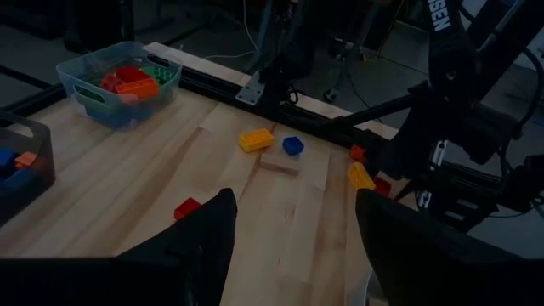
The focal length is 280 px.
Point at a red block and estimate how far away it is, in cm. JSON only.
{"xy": [129, 73], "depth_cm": 51.6}
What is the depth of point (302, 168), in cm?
54.7
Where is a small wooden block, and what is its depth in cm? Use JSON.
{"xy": [276, 162], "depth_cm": 52.3}
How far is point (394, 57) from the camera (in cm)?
405.6
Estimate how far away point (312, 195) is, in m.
0.499
